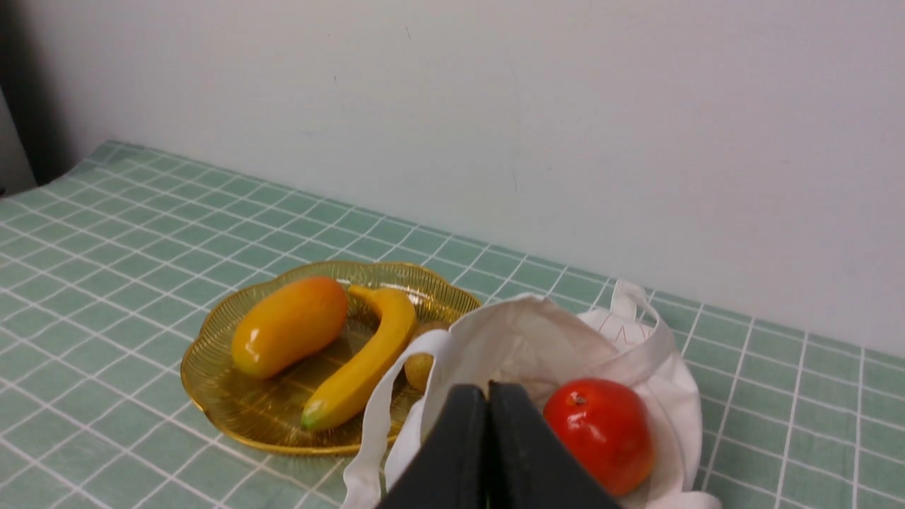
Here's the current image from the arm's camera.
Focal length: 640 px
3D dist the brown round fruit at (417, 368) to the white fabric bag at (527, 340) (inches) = 3.6
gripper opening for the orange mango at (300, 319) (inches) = 2.4
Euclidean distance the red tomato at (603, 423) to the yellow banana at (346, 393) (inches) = 7.9
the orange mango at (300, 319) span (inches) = 4.2
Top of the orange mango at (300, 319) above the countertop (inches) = 2.4
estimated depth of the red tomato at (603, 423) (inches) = 16.0
